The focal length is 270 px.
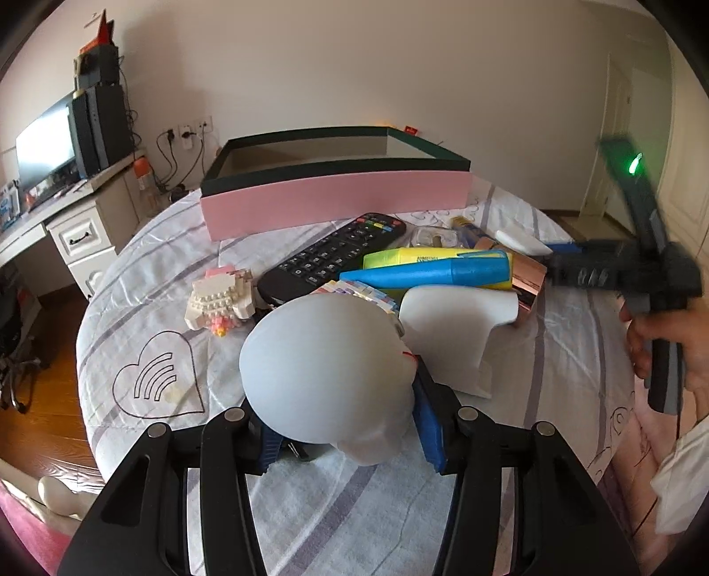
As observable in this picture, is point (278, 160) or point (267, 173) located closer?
point (267, 173)

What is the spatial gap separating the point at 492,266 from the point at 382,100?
140.3 cm

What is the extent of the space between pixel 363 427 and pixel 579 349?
16.4 cm

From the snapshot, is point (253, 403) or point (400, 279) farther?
point (400, 279)

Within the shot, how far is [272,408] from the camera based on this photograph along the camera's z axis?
74mm

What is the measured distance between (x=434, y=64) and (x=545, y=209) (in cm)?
171.7

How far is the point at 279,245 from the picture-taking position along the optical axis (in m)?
0.224

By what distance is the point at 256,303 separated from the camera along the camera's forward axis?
0.162 meters

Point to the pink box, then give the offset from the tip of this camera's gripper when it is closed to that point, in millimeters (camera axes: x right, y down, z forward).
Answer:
[337,200], offset (-10, -120, 113)

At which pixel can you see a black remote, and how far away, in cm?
(333,257), 19.3 cm

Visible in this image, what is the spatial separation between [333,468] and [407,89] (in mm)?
1555

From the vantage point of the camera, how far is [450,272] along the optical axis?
0.122 meters

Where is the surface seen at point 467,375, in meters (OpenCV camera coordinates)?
(0.057, 0.040, 0.117)

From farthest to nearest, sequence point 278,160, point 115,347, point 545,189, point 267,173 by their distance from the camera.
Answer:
point 545,189 → point 278,160 → point 267,173 → point 115,347

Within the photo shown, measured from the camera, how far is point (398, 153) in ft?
1.306

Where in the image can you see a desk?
(75, 231)

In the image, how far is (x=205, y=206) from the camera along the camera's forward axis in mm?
209

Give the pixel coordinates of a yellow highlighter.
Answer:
(421, 255)

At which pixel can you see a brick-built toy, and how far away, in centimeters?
(222, 301), 14.5 centimeters

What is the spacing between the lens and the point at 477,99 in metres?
1.214

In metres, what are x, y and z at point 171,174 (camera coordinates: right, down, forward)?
(-0.870, -0.575, 1.049)

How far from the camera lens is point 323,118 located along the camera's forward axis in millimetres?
1133
